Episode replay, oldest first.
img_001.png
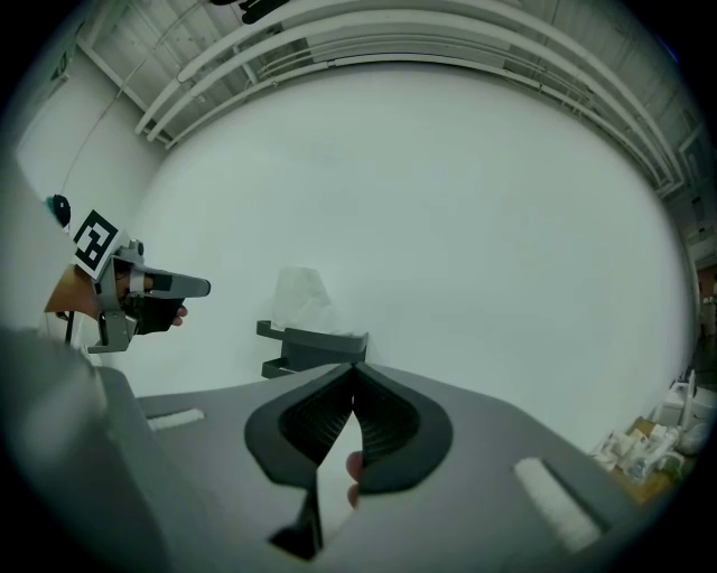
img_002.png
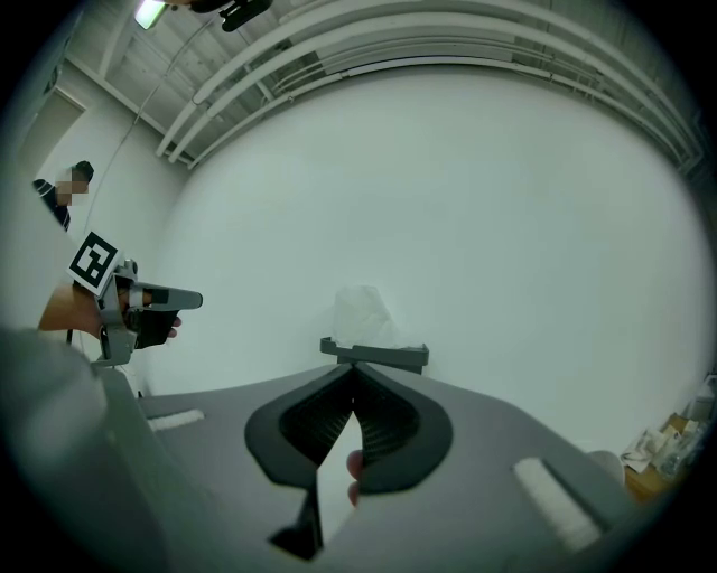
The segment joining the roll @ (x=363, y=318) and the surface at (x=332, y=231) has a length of 24.6 cm.
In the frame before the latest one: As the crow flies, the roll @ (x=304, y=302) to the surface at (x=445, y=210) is 34.8 cm.
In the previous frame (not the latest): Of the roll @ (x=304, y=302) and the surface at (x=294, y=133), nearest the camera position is the roll @ (x=304, y=302).
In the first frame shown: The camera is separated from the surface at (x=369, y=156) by 38.9 cm.
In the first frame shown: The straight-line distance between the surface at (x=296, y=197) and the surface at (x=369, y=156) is 22.2 cm.
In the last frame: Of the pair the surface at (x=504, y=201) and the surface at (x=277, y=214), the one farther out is the surface at (x=277, y=214).
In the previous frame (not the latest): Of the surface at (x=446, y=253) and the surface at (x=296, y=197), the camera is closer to the surface at (x=446, y=253).
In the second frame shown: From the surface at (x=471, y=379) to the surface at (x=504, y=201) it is 42.0 cm.
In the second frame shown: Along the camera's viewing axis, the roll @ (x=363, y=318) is 30.7 cm out.
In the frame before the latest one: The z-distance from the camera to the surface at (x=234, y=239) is 40.0 cm.
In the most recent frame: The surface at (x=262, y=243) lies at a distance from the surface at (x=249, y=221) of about 14.1 cm.
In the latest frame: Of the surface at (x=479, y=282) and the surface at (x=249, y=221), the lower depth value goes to the surface at (x=479, y=282).
